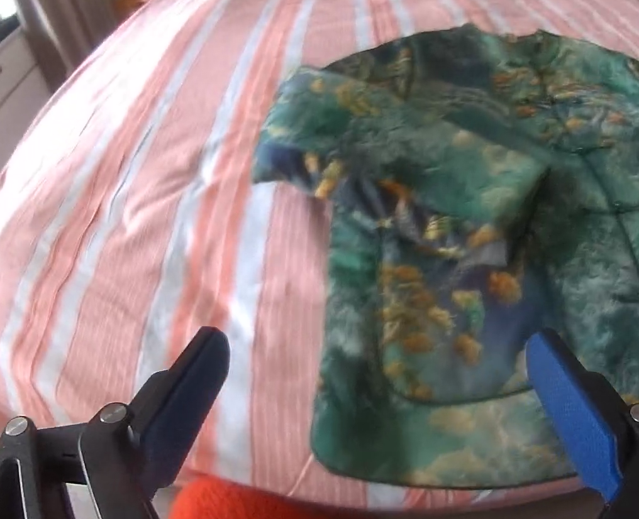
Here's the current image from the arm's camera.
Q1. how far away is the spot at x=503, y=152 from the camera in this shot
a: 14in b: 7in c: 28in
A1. a: 14in

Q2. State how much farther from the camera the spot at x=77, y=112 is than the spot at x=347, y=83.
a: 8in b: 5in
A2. a: 8in

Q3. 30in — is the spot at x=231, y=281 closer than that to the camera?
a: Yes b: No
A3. a: Yes

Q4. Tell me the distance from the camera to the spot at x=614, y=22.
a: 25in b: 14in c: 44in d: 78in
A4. a: 25in

